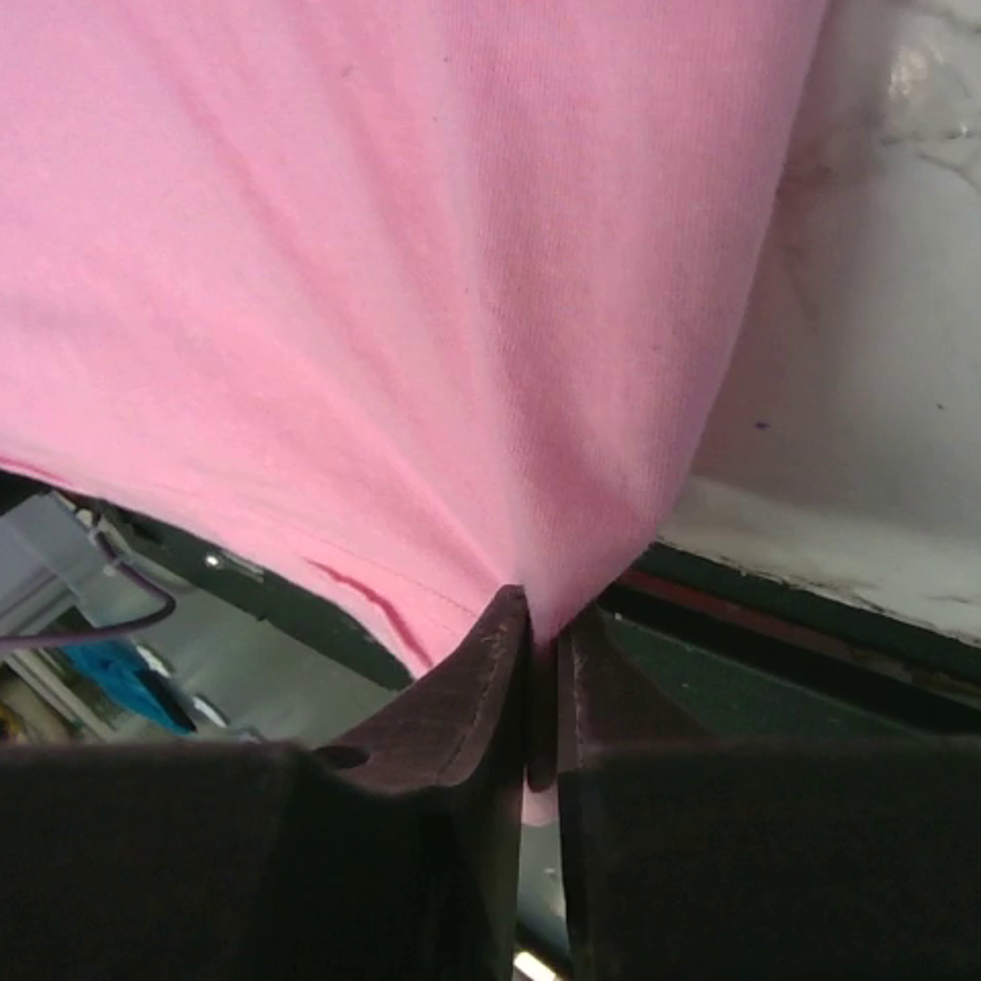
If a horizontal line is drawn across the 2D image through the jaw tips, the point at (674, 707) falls below it.
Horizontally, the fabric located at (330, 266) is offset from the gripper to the left.
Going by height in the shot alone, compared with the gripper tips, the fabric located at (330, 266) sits higher.
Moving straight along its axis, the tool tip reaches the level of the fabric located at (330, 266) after 71 millimetres.
